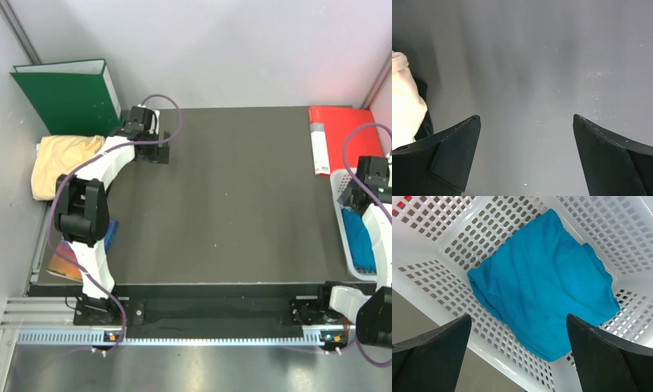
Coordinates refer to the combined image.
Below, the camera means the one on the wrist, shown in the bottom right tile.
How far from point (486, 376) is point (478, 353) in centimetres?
14.7

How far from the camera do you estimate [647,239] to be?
0.208 metres

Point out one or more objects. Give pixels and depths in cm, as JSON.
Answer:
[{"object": "white perforated basket", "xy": [441, 248], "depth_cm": 24.8}, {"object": "teal-blue t-shirt", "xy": [543, 281], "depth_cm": 24.0}]

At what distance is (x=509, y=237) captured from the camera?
26.4cm

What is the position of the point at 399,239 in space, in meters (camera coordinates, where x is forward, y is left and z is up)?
(0.188, 0.146, 0.066)

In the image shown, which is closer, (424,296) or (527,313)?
(424,296)

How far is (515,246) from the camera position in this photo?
247 mm

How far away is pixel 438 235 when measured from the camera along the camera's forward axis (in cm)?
23.6

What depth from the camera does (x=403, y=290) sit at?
162 millimetres

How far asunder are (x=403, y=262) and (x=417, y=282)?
0.029m

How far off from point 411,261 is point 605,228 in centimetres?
27.0

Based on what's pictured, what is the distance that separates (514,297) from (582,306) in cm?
10.7

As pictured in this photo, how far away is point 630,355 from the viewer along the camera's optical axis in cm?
6.4

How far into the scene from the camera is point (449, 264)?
0.817ft

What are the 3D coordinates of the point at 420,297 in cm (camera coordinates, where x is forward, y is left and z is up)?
(16.6, 10.7, -0.3)

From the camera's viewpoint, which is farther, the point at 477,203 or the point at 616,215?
the point at 477,203

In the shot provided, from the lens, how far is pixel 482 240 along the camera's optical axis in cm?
25.8

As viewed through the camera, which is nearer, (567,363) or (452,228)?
(452,228)
